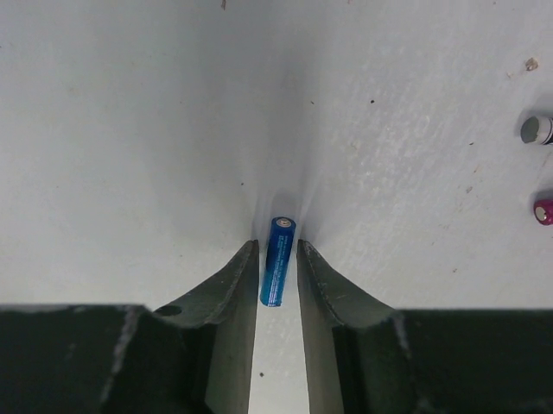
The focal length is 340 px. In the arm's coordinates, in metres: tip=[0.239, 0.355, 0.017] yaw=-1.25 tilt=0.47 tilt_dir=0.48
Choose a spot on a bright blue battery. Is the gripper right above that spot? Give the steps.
Bright blue battery: at (282, 228)
Going straight down, the gripper lands at: (277, 247)
Gap right in the image ≈ 0.003 m
Gap up in the image ≈ 0.011 m
Image right, in the arm's axes = (cos(yaw), sin(yaw)) = (cos(-1.25), sin(-1.25)) = (0.315, -0.949)
Image up, in the arm's axes = (-sin(yaw), cos(yaw)) = (0.949, 0.315)
Move = gap right × image right + gap up × image up = 0.003 × (0.315, -0.949) + 0.011 × (0.949, 0.315) = (0.011, 0.001) m
Target = tip + move = (0.239, 0.355) + (0.011, 0.001) = (0.250, 0.356) m
Distance to move = √(0.011² + 0.001²) = 0.011 m
Lined up (within 0.02 m)? 0.011 < 0.02, so yes
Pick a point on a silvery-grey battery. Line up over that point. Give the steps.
Silvery-grey battery: at (537, 131)
Going straight down, the gripper lands at: (277, 247)
Gap right in the image ≈ 0.091 m
Gap up in the image ≈ 0.053 m
Image right, in the arm's axes = (cos(yaw), sin(yaw)) = (cos(-1.25), sin(-1.25)) = (0.315, -0.949)
Image up, in the arm's axes = (-sin(yaw), cos(yaw)) = (0.949, 0.315)
Move = gap right × image right + gap up × image up = 0.091 × (0.315, -0.949) + 0.053 × (0.949, 0.315) = (0.079, -0.070) m
Target = tip + move = (0.239, 0.355) + (0.079, -0.070) = (0.318, 0.285) m
Distance to move = √(0.079² + (-0.070)²) = 0.106 m
Lined up already (within 0.02 m)? 0.106 ≥ 0.02, so no
